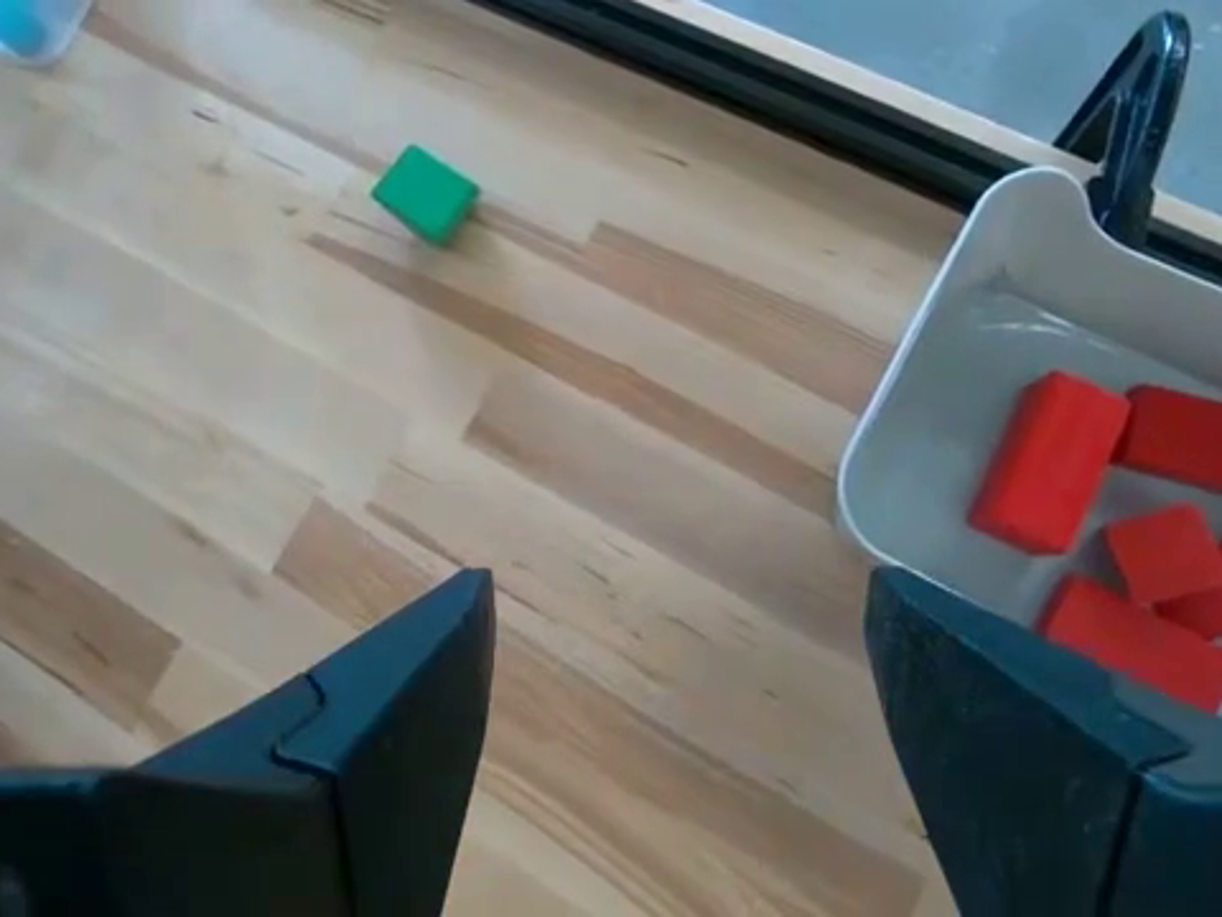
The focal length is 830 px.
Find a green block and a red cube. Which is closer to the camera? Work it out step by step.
Green block: pixel (423, 192), depth ≈ 35.8 cm
Red cube: pixel (1164, 546), depth ≈ 29.1 cm
Comparison: 29.1 < 35.8
Closer: red cube
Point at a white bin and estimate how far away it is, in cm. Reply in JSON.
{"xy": [1045, 301], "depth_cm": 33.0}
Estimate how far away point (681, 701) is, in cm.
32.9
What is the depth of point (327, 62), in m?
0.402
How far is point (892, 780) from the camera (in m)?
0.316
